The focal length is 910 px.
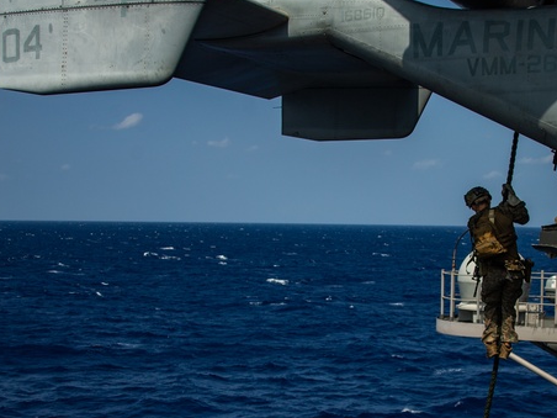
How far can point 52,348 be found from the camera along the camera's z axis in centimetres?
5431

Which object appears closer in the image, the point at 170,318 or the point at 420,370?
the point at 420,370

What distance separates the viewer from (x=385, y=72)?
52.4 ft

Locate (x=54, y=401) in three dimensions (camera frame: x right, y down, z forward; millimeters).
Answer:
(-9800, 8496, 40628)

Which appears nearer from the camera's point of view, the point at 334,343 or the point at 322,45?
the point at 322,45

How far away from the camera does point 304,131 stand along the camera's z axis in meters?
17.9

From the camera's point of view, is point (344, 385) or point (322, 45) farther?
point (344, 385)

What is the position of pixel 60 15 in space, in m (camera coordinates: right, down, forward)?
(-3.25, -2.90, 14.35)

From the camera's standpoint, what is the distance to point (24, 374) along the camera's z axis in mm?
46887

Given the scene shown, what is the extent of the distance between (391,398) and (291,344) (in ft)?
54.0

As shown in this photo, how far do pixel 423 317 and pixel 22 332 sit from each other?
30.5 m

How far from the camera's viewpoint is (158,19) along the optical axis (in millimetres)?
13476

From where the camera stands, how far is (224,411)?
39.5 metres

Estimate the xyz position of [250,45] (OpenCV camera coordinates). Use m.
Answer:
(-0.43, -2.70, 15.38)

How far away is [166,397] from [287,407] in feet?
18.8

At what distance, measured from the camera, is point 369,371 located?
1925 inches

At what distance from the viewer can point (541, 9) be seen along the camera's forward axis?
45.8 ft

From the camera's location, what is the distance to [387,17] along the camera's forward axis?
576 inches

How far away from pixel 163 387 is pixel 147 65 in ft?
107

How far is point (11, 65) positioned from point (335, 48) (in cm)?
508

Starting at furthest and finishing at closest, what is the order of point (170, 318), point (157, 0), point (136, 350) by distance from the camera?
point (170, 318), point (136, 350), point (157, 0)

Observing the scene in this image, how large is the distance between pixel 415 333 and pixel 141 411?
28.2 meters

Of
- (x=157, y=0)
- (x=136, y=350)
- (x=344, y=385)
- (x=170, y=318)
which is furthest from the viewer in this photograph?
(x=170, y=318)
